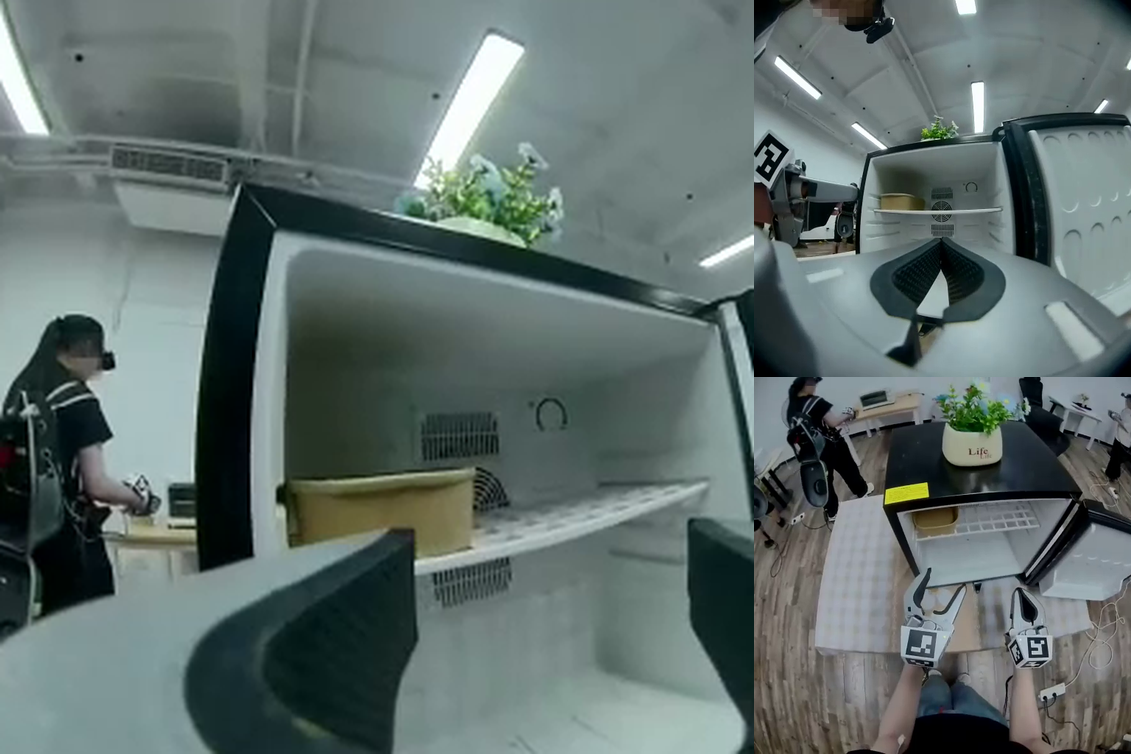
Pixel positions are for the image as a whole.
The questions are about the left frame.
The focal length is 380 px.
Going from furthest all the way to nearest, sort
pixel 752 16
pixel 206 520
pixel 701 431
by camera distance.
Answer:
pixel 752 16
pixel 701 431
pixel 206 520

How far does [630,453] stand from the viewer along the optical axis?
0.362m

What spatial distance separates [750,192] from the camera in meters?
2.473

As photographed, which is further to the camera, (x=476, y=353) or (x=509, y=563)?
(x=509, y=563)

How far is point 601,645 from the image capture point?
1.240 ft

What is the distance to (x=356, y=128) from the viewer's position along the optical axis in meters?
2.943

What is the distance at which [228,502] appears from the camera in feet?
0.496

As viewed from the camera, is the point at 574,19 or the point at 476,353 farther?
the point at 574,19

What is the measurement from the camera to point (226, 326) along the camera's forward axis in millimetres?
164

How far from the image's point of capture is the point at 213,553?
147 mm

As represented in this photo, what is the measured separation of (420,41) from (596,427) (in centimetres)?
283.4

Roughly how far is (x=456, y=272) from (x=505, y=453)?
0.267m

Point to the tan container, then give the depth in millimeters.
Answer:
(379,507), 205 millimeters

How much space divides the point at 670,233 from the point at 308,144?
4.151 meters

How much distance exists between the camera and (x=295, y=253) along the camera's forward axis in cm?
17.8

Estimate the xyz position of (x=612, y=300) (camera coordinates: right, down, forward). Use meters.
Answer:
(0.159, -0.054, 0.229)

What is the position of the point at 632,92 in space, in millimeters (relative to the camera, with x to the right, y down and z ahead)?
(1748, -2237, 2044)

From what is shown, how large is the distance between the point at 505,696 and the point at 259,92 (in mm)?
3208
